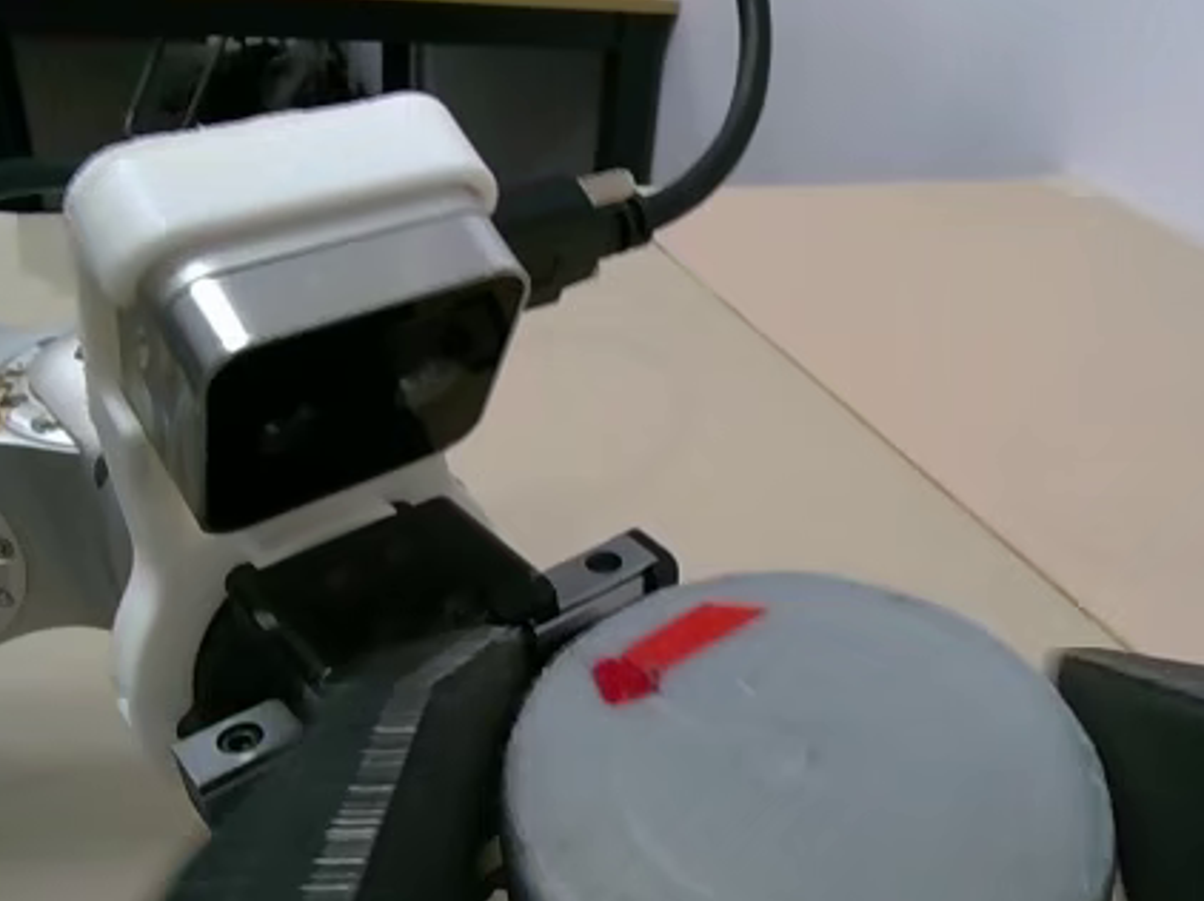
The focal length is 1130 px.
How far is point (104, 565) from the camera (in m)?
0.218
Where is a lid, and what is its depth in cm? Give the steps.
Position in the image: (808, 833)
Edges: (506, 846), (1111, 846)
Span in the image = 1111 − 506 = 605 px
Real span ≈ 4.5 cm
Distance from the camera = focal length × real span ÷ span in the image = 1130 × 4.5 ÷ 605 = 8.4 cm
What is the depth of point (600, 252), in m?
0.172
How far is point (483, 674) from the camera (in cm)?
9.8
